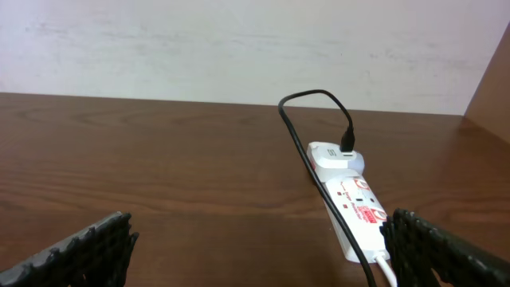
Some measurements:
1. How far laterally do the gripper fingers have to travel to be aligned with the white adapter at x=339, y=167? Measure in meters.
right: 0.114
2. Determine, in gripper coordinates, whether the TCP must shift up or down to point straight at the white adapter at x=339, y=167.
down
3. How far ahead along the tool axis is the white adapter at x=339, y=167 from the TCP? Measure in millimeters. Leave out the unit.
229
